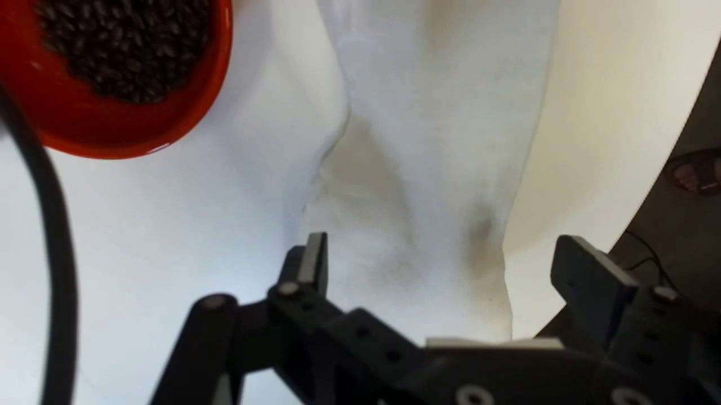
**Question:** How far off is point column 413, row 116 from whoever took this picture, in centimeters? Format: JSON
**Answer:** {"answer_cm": 26.4}

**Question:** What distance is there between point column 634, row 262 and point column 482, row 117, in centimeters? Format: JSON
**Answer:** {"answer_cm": 122.2}

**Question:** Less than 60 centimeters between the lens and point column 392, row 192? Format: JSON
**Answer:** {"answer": true}

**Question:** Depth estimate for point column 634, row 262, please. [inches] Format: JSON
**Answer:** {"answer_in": 47.9}

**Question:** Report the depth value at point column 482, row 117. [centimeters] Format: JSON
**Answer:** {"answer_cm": 26.4}

